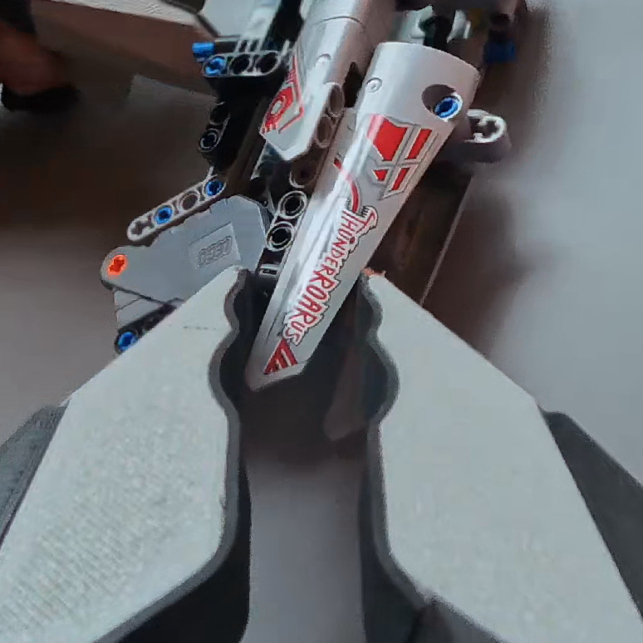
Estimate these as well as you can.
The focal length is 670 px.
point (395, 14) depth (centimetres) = 16.8
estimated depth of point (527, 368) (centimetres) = 16.0
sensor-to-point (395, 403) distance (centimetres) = 9.5
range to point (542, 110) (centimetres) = 19.1
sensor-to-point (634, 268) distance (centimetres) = 16.0
